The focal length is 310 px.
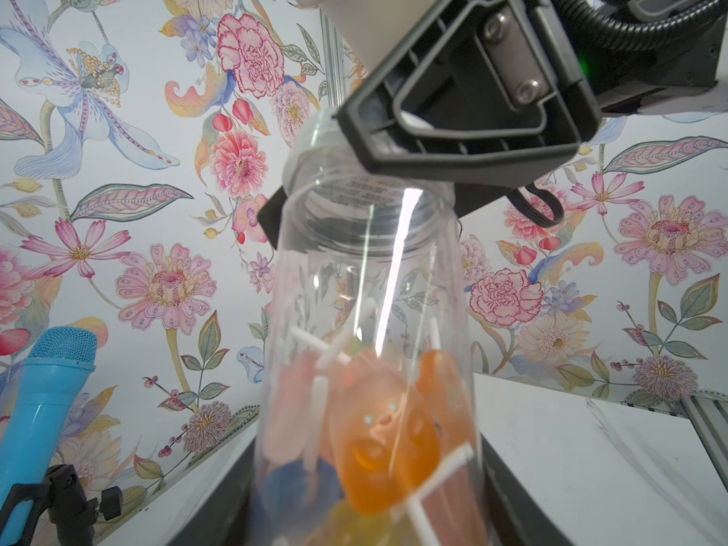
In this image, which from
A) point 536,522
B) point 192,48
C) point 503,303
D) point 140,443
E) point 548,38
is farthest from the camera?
point 503,303

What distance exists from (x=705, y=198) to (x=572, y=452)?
0.455 meters

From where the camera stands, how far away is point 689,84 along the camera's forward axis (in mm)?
148

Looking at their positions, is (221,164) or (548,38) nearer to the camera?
(548,38)

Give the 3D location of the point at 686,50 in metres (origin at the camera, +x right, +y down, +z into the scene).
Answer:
(0.155, -0.100, 0.141)

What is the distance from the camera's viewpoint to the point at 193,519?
67 mm

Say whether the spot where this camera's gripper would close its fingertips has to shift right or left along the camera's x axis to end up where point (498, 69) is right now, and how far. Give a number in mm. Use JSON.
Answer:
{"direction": "right", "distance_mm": 38}

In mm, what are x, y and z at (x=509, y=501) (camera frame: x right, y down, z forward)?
(33, 49, 70)

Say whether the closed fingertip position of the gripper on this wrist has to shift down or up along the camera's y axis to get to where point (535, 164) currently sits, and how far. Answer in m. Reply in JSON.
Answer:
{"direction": "up", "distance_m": 0.077}

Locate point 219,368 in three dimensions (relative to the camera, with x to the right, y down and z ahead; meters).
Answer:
(-0.277, 0.171, 0.595)

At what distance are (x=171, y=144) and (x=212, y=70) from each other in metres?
0.166

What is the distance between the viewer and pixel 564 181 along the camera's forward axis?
60.3 cm

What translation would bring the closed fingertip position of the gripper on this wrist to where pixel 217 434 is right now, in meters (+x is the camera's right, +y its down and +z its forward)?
(-0.282, 0.241, 0.500)

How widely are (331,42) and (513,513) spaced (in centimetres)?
97.7

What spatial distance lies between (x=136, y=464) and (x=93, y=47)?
0.576 metres

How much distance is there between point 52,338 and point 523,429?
640 millimetres

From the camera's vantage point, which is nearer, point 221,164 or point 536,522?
point 536,522

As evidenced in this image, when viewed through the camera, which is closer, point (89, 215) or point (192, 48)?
point (89, 215)

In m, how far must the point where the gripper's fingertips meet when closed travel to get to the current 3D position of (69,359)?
0.320

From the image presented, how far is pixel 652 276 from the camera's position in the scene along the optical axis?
1.834 ft

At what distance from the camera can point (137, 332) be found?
481 millimetres

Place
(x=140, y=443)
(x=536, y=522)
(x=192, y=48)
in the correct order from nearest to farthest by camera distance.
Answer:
1. (x=536, y=522)
2. (x=140, y=443)
3. (x=192, y=48)

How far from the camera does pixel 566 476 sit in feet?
1.441

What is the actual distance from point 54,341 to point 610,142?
0.833 meters

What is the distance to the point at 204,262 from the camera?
56.5cm

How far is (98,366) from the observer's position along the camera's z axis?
443 millimetres

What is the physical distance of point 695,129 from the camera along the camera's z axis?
49.0 cm
